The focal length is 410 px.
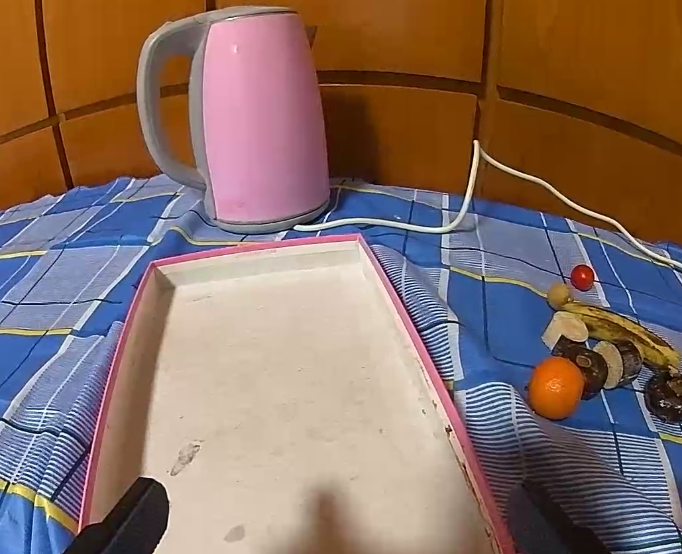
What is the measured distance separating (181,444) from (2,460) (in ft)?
0.463

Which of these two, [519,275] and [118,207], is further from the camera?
[118,207]

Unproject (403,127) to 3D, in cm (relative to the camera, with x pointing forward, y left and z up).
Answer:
(53.8, -8.6, 21.1)

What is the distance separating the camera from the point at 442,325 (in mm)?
275

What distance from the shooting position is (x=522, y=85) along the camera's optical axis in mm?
466

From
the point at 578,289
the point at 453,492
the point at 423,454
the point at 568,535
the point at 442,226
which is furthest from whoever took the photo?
the point at 442,226

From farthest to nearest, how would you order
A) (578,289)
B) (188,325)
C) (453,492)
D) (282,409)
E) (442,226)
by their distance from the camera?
(442,226) → (578,289) → (188,325) → (282,409) → (453,492)

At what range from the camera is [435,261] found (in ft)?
1.243

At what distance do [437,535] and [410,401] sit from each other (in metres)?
0.086

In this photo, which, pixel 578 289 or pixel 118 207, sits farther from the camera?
pixel 118 207

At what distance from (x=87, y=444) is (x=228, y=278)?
0.190 metres

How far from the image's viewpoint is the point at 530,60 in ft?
1.456

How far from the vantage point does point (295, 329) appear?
293 mm

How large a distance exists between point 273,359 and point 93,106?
660mm

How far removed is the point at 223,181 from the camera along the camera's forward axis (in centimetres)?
40.6

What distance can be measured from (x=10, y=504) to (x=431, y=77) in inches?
24.23

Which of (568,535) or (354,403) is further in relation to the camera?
(354,403)

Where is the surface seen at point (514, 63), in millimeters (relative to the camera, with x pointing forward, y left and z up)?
(454, -223, 294)

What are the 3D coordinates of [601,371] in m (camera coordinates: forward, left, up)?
(0.239, -0.184, -0.057)

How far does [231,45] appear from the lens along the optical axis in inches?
13.20

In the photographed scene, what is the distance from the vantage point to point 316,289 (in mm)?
335

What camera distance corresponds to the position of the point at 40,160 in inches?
26.59

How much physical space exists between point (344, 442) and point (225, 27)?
0.372 meters
